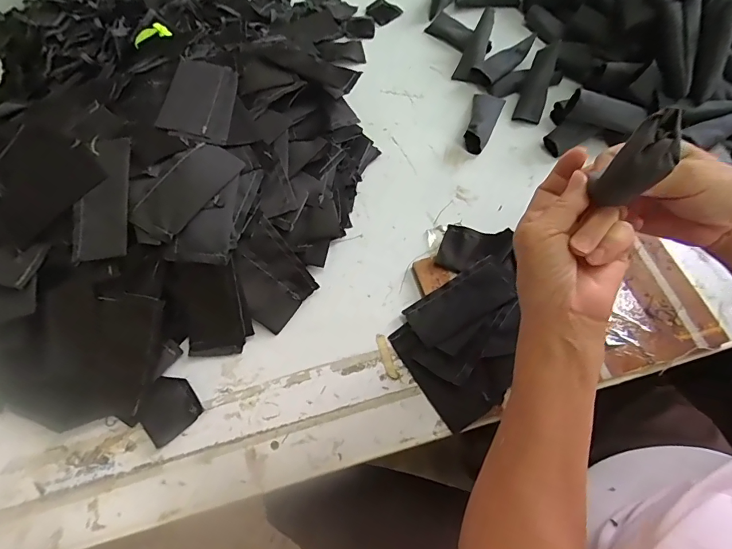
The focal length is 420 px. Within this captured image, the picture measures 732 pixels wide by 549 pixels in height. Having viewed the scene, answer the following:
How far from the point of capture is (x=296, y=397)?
42.3 cm

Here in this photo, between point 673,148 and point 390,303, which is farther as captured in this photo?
point 390,303

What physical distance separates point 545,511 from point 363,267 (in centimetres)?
29.8

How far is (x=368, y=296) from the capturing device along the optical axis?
0.474 metres

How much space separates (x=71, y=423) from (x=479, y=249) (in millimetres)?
452

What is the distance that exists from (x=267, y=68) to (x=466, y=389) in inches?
16.76

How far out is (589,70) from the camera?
57.9 centimetres

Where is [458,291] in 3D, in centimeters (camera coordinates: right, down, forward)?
(9.7, 1.8, 44.8)

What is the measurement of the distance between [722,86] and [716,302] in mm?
284

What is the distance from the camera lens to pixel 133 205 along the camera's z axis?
39.1cm

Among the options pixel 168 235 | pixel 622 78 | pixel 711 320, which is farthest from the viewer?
pixel 622 78

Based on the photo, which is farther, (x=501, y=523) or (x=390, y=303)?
(x=390, y=303)

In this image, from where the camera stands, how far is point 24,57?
2.025ft

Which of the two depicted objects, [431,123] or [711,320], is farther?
[431,123]

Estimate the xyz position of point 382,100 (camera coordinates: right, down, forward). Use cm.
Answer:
(2.4, -25.0, 61.4)

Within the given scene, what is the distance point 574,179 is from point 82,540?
49.6 cm

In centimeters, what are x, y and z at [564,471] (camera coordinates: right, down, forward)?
(12.5, 12.5, 26.5)

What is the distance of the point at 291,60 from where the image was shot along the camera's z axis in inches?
20.59

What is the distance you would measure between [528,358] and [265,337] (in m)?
0.277

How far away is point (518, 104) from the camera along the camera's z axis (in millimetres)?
617

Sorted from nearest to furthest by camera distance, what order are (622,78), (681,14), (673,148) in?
(673,148) → (681,14) → (622,78)

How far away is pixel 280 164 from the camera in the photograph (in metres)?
0.466

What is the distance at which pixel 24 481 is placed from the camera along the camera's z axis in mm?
397
